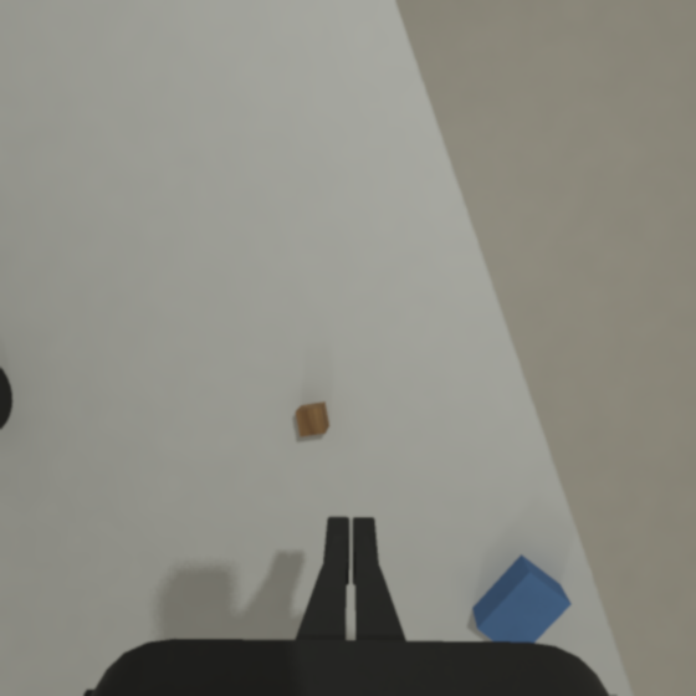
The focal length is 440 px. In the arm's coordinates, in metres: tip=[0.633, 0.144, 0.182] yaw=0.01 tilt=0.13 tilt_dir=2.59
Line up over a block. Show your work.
Block: pixel (520, 604)
Where the gripper would land: (378, 401)
Gap right in the picture ≈ 0.118 m
Gap up in the picture ≈ -0.159 m
Picture right, in the arm's axes = (cos(yaw), sin(yaw)) = (cos(0.01), sin(0.01)) = (1.000, 0.010)
Picture up, in the arm's axes = (-sin(yaw), cos(yaw)) = (-0.010, 1.000)
Move = gap right × picture right + gap up × picture up = 0.118 × (1.000, 0.010) + (-0.159) × (-0.010, 1.000) = (0.120, -0.158) m
Target = tip + move = (0.633, 0.144) + (0.120, -0.158) = (0.753, -0.014) m
Distance to move = √(0.120² + (-0.158)²) = 0.198 m
Lined up before the move (within 0.02 m)? 0.198 ≥ 0.02, so no
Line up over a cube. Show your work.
Cube: pixel (312, 419)
Where the gripper would land: (378, 401)
Gap right in the picture ≈ -0.053 m
Gap up in the picture ≈ -0.010 m
Picture right, in the arm's axes = (cos(yaw), sin(yaw)) = (cos(0.01), sin(0.01)) = (1.000, 0.010)
Picture up, in the arm's axes = (-sin(yaw), cos(yaw)) = (-0.010, 1.000)
Move = gap right × picture right + gap up × picture up = -0.053 × (1.000, 0.010) + (-0.010) × (-0.010, 1.000) = (-0.053, -0.011) m
Target = tip + move = (0.633, 0.144) + (-0.053, -0.011) = (0.580, 0.133) m
Distance to move = √((-0.053)² + (-0.011)²) = 0.054 m
Lined up before the move (within 0.02 m)? 0.054 ≥ 0.02, so no
